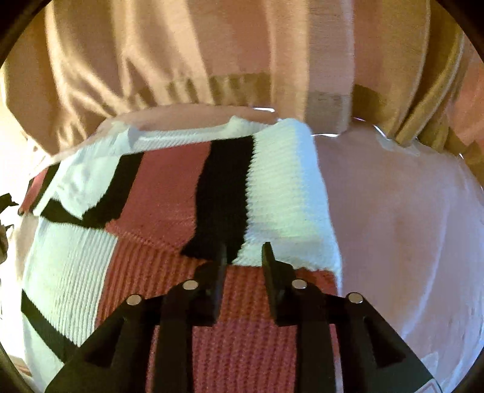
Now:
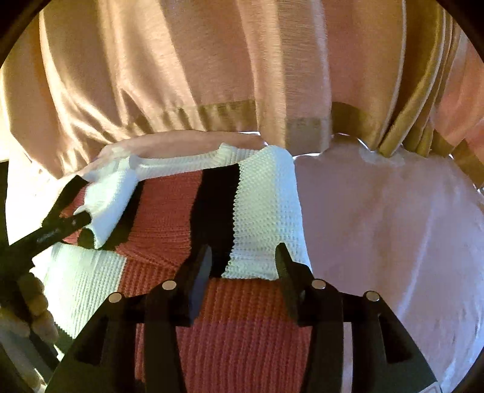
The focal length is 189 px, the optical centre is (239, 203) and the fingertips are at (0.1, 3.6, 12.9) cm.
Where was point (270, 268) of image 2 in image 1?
[292, 254]
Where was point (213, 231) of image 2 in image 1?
[222, 209]
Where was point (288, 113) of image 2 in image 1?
[309, 86]
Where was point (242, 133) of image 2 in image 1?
[254, 109]
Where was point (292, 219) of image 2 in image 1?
[314, 197]
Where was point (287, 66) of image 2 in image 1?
[311, 36]
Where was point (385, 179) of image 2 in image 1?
[402, 167]
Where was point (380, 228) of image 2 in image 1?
[400, 217]
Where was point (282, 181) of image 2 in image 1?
[303, 156]
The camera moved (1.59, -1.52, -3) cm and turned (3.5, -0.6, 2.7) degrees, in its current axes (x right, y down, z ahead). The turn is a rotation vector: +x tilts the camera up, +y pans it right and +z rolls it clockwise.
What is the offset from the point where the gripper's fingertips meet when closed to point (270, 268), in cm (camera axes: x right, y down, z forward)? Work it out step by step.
Match in image 1: (292, 254)
Lens distortion: small
Corrected for the turn = (292, 254) rotated by (-3.5, 0.6, -2.7) degrees = (298, 264)
Parallax in x = 298 - 270 = 28 px
Pixels from centre = 298 - 239 = 59 px
Depth = (focal length × move right - pixels from centre × move ahead) / parallax = (189 × 1.59 - 59 × (-3)) / 28 = (300.51 - (-177)) / 28 = 477.51 / 28 = 17.1 cm
Right of the camera ≈ 2.9 cm
Down from the camera ≈ 6.3 cm
Offset = (right, down, depth) - fingertips = (2.9, 6.3, 17.1) - (0.1, 3.6, 12.9) = (2.8, 2.7, 4.2) cm
Between the fingers? no
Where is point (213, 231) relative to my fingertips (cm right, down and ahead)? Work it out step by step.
Match in image 1: (222, 209)
Lens distortion: small
Corrected for the turn = (222, 209) rotated by (-3.5, 0.6, -2.7) degrees = (225, 221)
Parallax in x = 225 - 213 = 12 px
Pixels from centre = 225 - 239 = -14 px
Depth = (focal length × move right - pixels from centre × move ahead) / parallax = (189 × 1.59 - (-14) × (-3)) / 12 = (300.51 - 42) / 12 = 258.51 / 12 = 21.5 cm
Right of the camera = (x - centre x) × depth / focal length = (213 - 239) × 21.5 / 189 = -3.0 cm
Down from the camera = (y - centre y) × depth / focal length = (231 - 203) × 21.5 / 189 = 3.2 cm
Offset = (right, down, depth) - fingertips = (-3.0, 3.2, 21.5) - (0.1, 3.6, 12.9) = (-3.1, -0.4, 8.6) cm
Between the fingers? no
